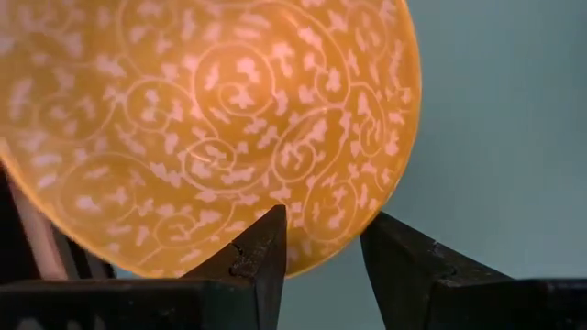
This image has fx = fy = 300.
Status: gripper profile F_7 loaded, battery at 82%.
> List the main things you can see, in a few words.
patterned yellow-orange dish, black gripper fingers, blue-grey surface
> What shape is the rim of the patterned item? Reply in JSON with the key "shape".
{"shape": "round"}
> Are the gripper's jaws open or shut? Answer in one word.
Open
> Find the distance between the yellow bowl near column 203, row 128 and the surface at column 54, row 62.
About 5.5 cm apart.
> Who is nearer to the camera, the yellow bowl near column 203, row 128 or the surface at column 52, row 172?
It's the surface at column 52, row 172.
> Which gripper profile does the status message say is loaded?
F_7
